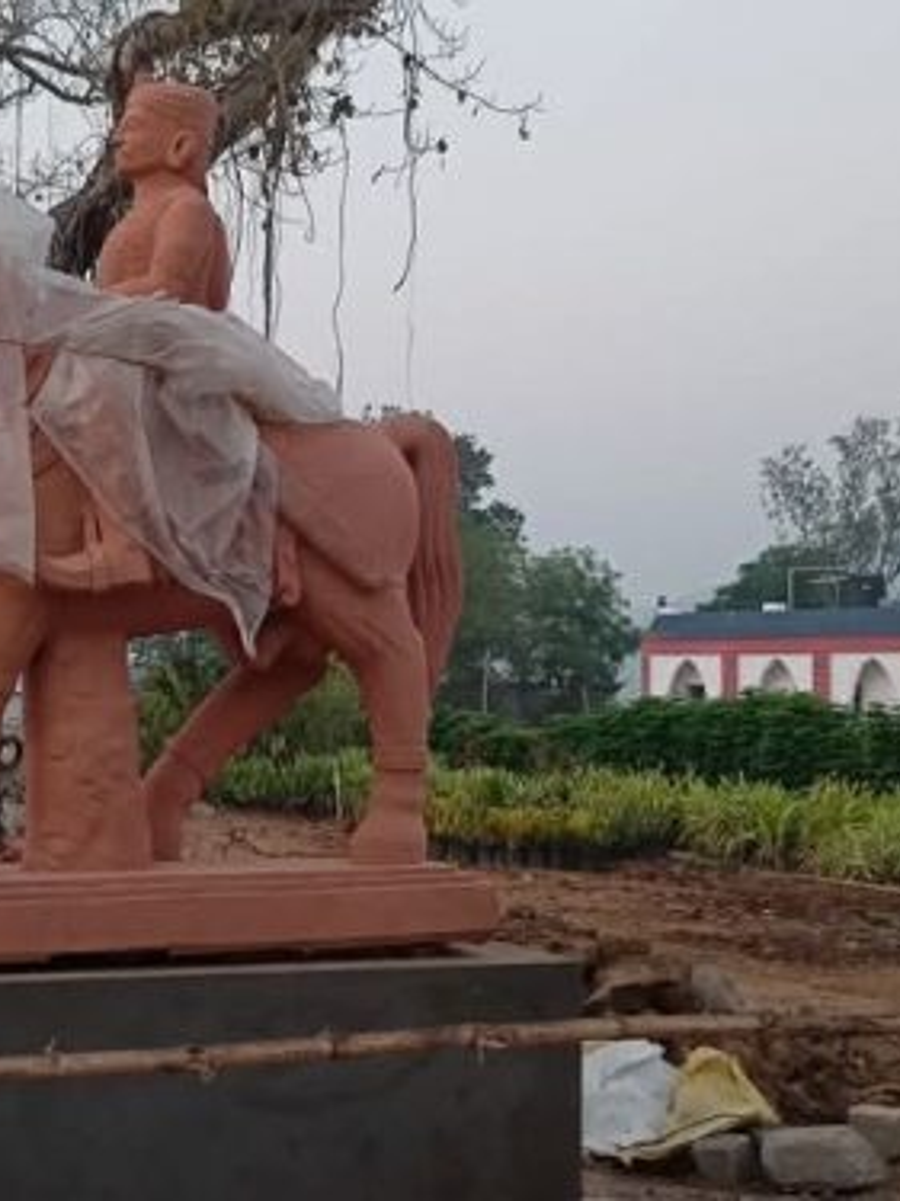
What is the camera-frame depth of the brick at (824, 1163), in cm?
474.6
